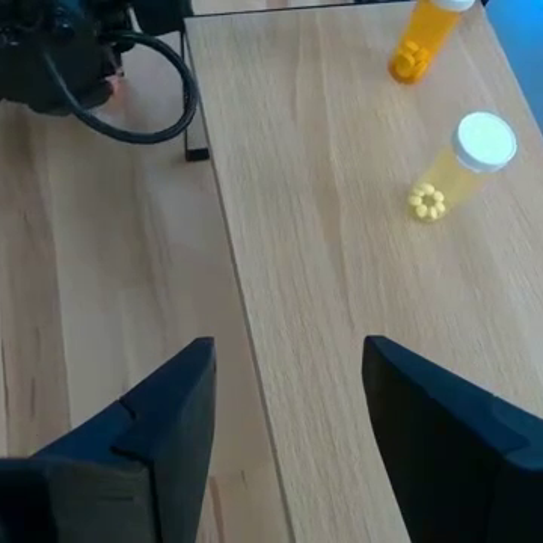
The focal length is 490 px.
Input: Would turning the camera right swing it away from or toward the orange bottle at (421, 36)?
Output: toward
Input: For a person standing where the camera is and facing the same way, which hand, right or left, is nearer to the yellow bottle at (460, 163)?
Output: right
